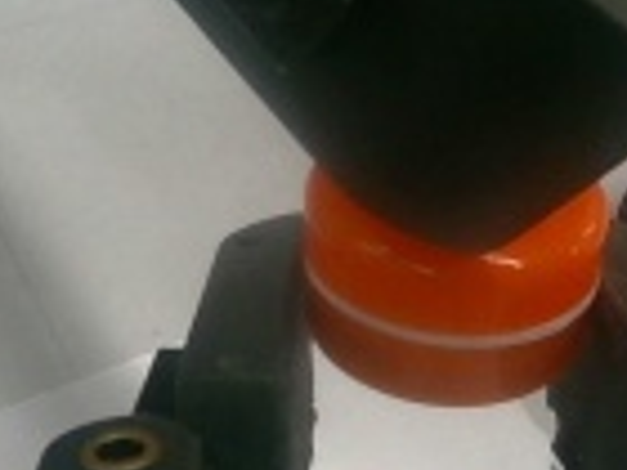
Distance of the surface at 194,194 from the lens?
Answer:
7.9 inches.
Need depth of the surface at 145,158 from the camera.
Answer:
8.1 inches.
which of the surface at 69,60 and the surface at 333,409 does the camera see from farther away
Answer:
The surface at 69,60.
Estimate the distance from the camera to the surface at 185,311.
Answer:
7.1 inches.
